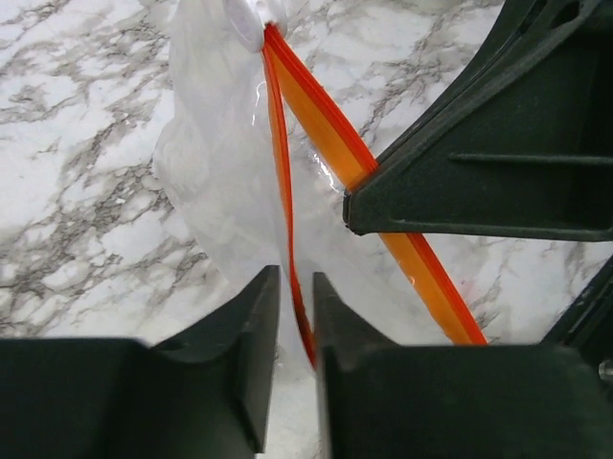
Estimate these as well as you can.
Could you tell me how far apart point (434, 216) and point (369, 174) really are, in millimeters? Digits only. 24
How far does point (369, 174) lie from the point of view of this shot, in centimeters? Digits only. 11.6
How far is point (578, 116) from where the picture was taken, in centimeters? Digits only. 11.3
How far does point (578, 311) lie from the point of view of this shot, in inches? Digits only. 16.9
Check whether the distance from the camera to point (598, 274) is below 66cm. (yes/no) Yes
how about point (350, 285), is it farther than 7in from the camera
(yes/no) Yes
